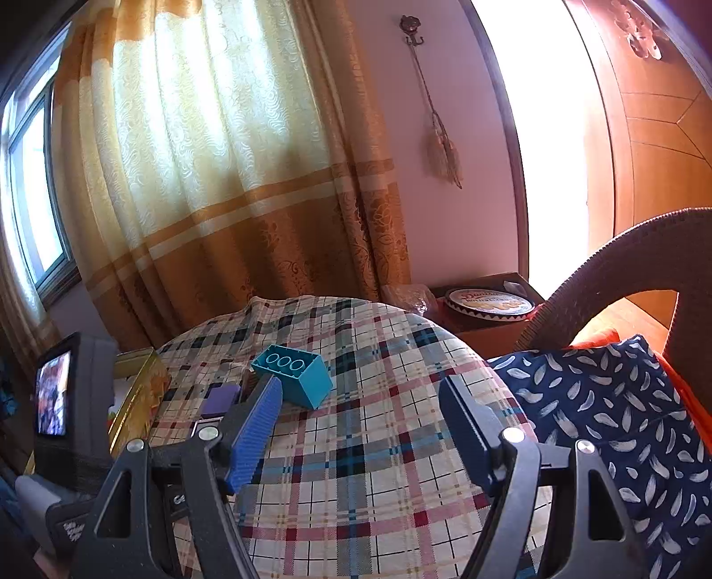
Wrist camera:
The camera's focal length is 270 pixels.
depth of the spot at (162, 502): 1.9 inches
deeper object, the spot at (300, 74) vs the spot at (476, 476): the spot at (300, 74)
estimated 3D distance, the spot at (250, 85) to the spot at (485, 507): 31.6 inches
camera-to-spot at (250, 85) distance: 18.0 inches
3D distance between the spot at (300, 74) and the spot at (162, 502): 27.4 inches
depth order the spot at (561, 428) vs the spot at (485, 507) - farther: the spot at (561, 428)
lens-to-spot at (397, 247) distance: 25.2 inches
